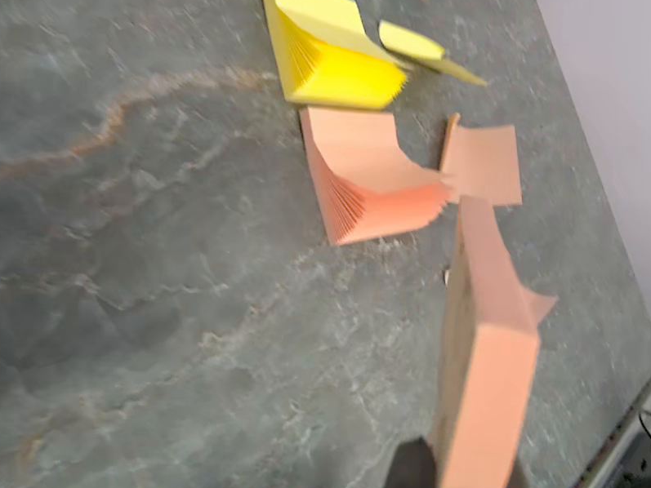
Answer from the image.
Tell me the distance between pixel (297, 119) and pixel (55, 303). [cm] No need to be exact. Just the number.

15

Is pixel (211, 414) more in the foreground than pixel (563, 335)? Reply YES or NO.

YES

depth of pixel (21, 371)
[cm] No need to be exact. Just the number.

21

